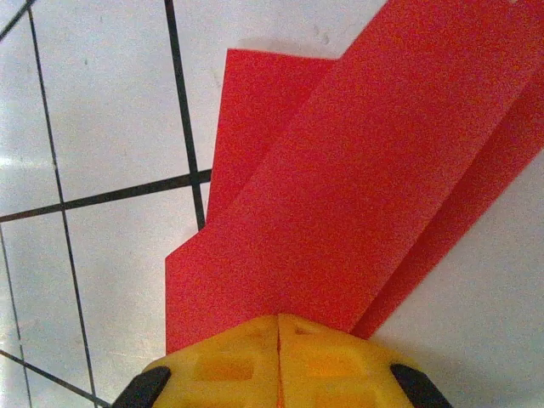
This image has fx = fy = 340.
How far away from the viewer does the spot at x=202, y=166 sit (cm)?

10.6 centimetres

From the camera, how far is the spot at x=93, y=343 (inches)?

6.5 inches

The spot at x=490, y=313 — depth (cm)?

6.5 centimetres

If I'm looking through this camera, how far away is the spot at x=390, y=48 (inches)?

2.7 inches

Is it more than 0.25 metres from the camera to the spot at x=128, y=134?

no

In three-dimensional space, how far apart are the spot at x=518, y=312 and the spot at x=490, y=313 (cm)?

0.4 centimetres

